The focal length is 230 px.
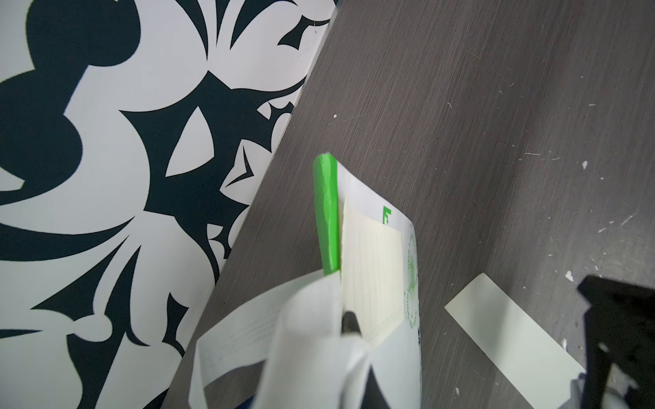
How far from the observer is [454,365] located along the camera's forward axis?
29.9 centimetres

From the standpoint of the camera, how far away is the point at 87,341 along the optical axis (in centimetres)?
33.2

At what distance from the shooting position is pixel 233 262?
475mm

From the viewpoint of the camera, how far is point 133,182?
32.8 cm

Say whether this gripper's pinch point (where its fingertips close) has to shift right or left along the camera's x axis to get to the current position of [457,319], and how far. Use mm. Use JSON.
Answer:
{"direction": "right", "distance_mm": 166}

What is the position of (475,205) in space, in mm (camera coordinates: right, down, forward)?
(204, 11, 333)

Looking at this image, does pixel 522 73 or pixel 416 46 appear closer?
pixel 522 73

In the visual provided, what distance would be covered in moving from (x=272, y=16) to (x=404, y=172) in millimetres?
371

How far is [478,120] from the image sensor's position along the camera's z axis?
359mm

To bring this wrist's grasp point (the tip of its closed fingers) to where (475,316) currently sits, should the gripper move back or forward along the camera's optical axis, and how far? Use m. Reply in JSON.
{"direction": "forward", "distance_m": 0.207}

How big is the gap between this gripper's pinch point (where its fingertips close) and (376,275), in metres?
0.06

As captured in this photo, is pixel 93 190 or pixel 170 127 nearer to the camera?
pixel 93 190

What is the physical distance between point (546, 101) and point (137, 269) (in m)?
0.66

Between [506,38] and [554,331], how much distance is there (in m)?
0.40

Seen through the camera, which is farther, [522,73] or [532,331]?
[522,73]

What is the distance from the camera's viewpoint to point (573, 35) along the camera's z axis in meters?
0.34

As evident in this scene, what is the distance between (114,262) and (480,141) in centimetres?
57.0

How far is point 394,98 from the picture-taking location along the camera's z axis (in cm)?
42.3

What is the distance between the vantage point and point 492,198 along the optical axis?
1.072 feet

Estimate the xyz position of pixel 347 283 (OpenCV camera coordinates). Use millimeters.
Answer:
(6, 35, 99)

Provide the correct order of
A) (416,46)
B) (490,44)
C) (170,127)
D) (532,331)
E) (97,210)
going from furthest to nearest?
(416,46), (490,44), (170,127), (97,210), (532,331)

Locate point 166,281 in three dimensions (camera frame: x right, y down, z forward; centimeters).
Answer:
(-29.5, 14.0, 40.4)

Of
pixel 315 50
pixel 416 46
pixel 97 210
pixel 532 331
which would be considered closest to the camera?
pixel 532 331

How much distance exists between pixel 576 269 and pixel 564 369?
0.11 m

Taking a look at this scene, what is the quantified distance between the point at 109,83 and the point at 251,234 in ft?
0.98

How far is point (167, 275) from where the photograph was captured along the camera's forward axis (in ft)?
1.32

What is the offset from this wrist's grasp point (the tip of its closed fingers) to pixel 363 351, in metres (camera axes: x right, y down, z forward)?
(0.009, -0.004, -0.022)
